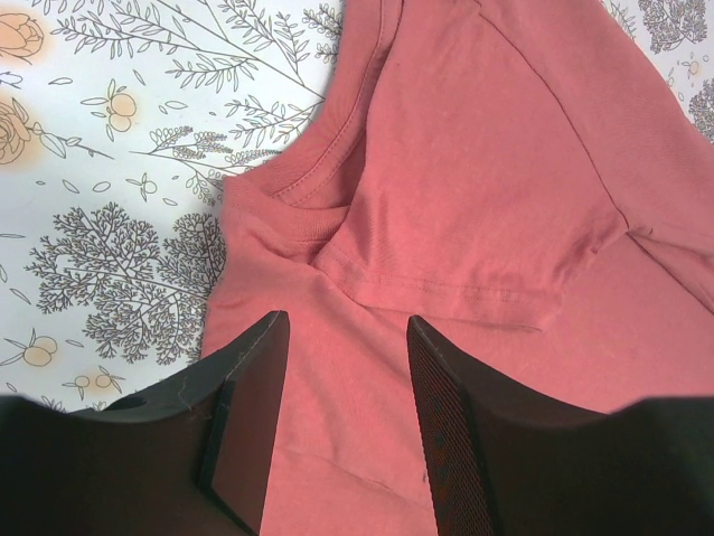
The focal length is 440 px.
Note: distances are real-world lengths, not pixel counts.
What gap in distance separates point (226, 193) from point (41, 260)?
8.6 centimetres

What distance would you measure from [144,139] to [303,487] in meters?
0.213

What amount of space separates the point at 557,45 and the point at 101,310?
0.302 meters

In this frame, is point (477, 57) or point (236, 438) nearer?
point (236, 438)

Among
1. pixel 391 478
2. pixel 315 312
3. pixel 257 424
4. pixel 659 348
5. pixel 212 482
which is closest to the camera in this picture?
pixel 212 482

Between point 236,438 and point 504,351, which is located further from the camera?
point 504,351

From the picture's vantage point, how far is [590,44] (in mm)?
284

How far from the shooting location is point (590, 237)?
0.303 m

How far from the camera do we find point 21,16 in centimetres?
17.2

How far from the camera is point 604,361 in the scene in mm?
349

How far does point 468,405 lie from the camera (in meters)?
0.075

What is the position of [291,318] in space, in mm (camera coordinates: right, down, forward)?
(-36, 27, 237)

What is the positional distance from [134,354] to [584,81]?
1.037 feet

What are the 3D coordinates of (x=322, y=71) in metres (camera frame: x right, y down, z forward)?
(-0.017, -0.100, 0.222)

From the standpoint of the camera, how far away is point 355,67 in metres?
0.222

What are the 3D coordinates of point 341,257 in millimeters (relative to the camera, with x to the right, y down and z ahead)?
(-8, -5, 232)

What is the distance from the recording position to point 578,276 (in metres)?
0.313

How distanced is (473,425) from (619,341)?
343 millimetres

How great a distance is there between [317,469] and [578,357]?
0.698ft

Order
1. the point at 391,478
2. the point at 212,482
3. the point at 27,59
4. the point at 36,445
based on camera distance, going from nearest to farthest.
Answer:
the point at 36,445 → the point at 212,482 → the point at 27,59 → the point at 391,478

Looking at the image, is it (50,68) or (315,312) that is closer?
(50,68)

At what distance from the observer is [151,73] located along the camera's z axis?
19.3 centimetres

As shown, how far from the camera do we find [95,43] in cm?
18.3
